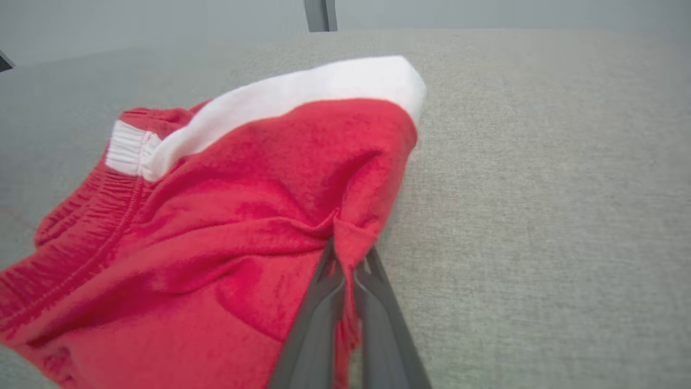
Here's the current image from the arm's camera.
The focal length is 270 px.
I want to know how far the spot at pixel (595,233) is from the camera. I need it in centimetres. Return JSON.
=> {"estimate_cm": 12.1}
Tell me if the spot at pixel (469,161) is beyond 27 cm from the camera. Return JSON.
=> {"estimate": false}
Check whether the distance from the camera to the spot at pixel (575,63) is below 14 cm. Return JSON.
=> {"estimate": false}
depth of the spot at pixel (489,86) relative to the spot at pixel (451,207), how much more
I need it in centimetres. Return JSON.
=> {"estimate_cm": 5.9}
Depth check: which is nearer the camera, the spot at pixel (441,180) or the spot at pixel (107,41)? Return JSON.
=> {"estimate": "spot at pixel (441,180)"}
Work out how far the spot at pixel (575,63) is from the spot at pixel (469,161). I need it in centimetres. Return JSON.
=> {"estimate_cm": 16.3}
